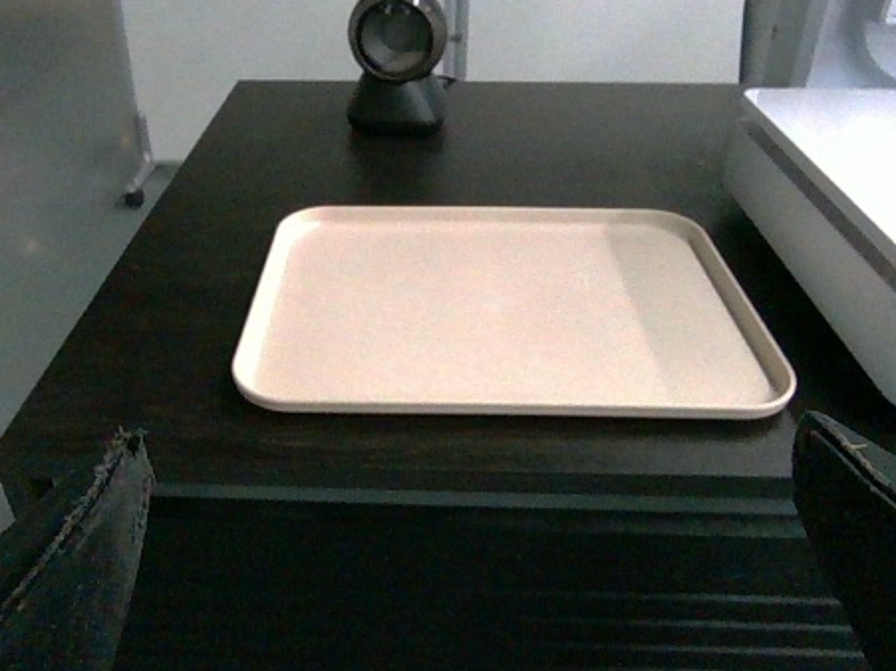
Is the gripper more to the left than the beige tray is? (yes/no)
Yes.

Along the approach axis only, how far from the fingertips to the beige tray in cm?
34.3 centimeters.

